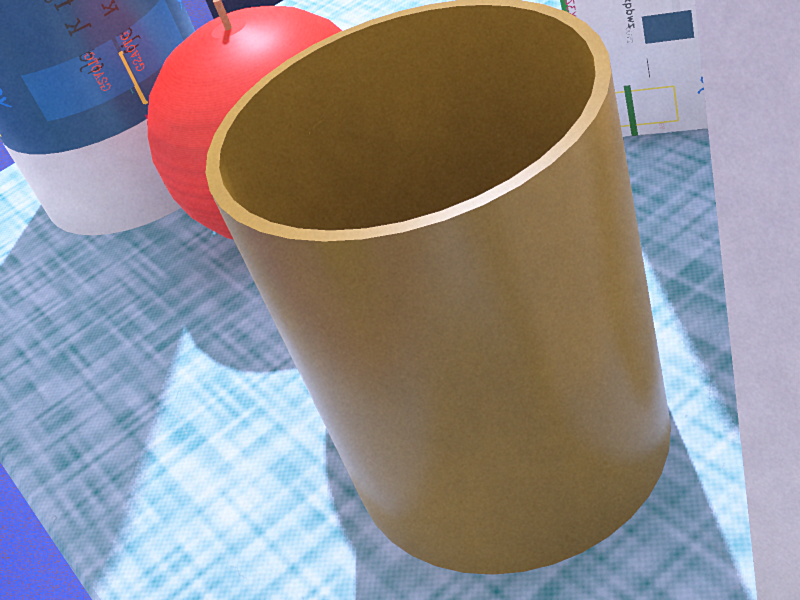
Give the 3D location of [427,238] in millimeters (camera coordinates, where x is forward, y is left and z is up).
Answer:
(186, -5, 11)

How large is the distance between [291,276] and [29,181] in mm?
254

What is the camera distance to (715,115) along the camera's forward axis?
0.133m

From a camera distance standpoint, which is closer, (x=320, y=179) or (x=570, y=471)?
(x=570, y=471)

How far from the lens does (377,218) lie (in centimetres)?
27.9

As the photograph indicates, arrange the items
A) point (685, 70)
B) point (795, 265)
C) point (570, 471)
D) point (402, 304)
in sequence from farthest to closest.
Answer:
point (685, 70) → point (570, 471) → point (402, 304) → point (795, 265)

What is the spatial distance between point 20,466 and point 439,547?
0.151 meters

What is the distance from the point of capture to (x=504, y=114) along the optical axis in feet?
0.851

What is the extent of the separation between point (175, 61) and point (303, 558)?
0.552ft

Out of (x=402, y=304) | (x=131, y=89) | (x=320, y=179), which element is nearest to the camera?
(x=402, y=304)

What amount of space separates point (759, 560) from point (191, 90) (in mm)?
222

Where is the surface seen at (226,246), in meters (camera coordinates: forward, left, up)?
(0.389, 0.064, 0.020)

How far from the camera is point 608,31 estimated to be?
34.1cm

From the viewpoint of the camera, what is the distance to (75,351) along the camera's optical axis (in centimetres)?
36.7

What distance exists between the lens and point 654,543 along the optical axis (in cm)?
24.8

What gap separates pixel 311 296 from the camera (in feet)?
0.666

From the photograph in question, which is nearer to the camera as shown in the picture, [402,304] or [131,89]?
[402,304]

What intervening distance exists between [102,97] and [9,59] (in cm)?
3.3

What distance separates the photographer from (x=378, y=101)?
26.0cm

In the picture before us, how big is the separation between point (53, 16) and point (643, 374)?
0.787 feet

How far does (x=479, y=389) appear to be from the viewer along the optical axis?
0.211 m

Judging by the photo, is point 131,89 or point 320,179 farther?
point 131,89

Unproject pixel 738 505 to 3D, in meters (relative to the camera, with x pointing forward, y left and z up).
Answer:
(0.250, -0.080, -0.049)
